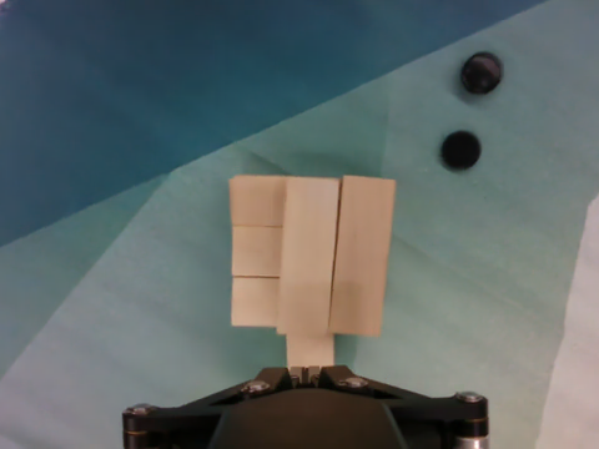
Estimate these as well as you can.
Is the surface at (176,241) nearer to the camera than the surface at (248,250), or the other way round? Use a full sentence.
In this photo, of the surface at (248,250) and the surface at (176,241), the one closer to the camera is the surface at (248,250).
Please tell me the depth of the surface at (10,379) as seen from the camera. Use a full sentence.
Judging by eye, the surface at (10,379) is 12.9 inches from the camera.
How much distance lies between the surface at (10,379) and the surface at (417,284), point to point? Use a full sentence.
Taking depth into account, the surface at (10,379) and the surface at (417,284) are 9.5 inches apart.
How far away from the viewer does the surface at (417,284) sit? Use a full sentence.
In camera coordinates, the surface at (417,284) has a depth of 13.0 inches.
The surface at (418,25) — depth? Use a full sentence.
The camera depth at the surface at (418,25) is 12.4 inches.
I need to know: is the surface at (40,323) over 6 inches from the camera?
yep
